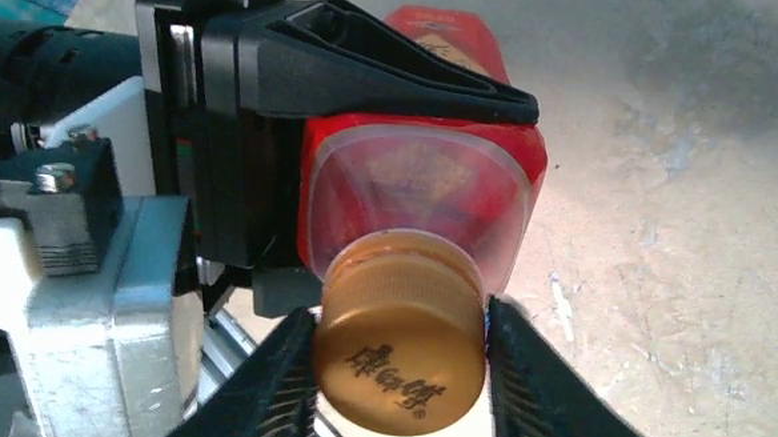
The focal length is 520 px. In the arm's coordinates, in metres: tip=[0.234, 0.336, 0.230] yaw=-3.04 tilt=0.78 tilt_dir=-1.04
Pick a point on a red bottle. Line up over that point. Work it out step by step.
Red bottle: at (428, 173)
Where the gripper would land: (402, 333)
Gap right in the image ≈ 0.000 m
Gap up in the image ≈ 0.032 m
Image right, in the arm's axes = (cos(yaw), sin(yaw)) = (cos(-3.04), sin(-3.04)) = (-0.995, -0.101)
Image up, in the arm's axes = (-sin(yaw), cos(yaw)) = (0.101, -0.995)
Move = gap right · image right + gap up · image up = 0.000 · (-0.995, -0.101) + 0.032 · (0.101, -0.995) = (0.003, -0.032) m
Target = tip + move = (0.234, 0.336) + (0.003, -0.032) = (0.237, 0.304) m
Distance to move = √(0.003² + (-0.032)²) = 0.032 m
Lined up to begin with (within 0.02 m)? 0.032 ≥ 0.02, so no
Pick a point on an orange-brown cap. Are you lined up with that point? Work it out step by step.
Orange-brown cap: at (400, 359)
Where the gripper would land: (402, 333)
Gap right in the image ≈ 0.004 m
Gap up in the image ≈ -0.003 m
Image right, in the arm's axes = (cos(yaw), sin(yaw)) = (cos(-3.04), sin(-3.04)) = (-0.995, -0.101)
Image up, in the arm's axes = (-sin(yaw), cos(yaw)) = (0.101, -0.995)
Move = gap right · image right + gap up · image up = 0.004 · (-0.995, -0.101) + (-0.003) · (0.101, -0.995) = (-0.004, 0.003) m
Target = tip + move = (0.234, 0.336) + (-0.004, 0.003) = (0.230, 0.339) m
Distance to move = √((-0.004)² + 0.003²) = 0.005 m
Lined up (within 0.02 m)? 0.005 < 0.02, so yes
